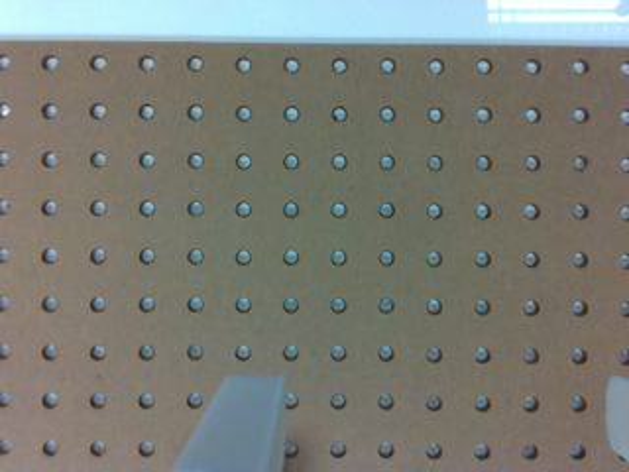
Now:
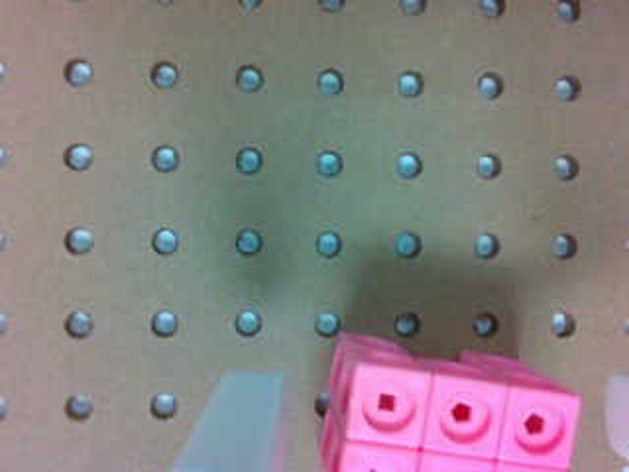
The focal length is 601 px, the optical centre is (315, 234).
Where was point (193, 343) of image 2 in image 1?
out of view
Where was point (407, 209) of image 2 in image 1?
out of view
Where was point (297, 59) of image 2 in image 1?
out of view
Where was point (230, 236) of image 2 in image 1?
out of view
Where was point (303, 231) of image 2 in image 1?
out of view
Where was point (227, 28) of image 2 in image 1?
out of view
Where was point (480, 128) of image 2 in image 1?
out of view
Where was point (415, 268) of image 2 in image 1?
out of view
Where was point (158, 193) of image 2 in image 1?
out of view
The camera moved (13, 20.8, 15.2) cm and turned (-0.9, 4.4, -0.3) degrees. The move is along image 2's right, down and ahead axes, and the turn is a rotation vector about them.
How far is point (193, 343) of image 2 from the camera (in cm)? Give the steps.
In image 1: out of view, so can't triangulate
Estimated depth ≈ 17.6 cm
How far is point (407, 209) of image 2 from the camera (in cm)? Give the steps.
In image 1: out of view, so can't triangulate
Estimated depth ≈ 18.0 cm
